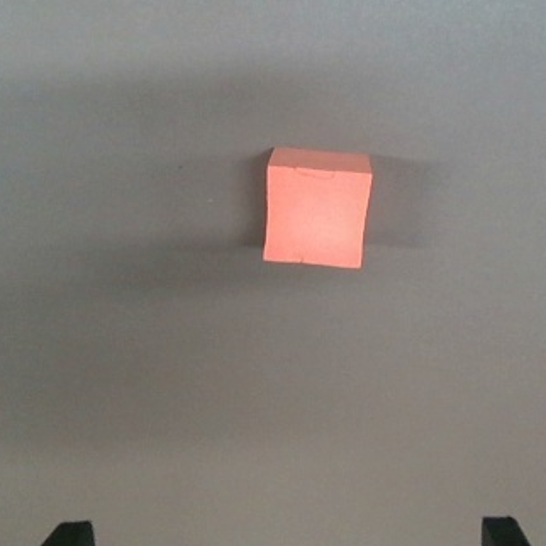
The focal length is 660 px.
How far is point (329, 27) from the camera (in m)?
0.40
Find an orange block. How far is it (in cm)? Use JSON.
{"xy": [319, 187], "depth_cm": 39.1}
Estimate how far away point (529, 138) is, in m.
0.43
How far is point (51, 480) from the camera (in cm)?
55.4
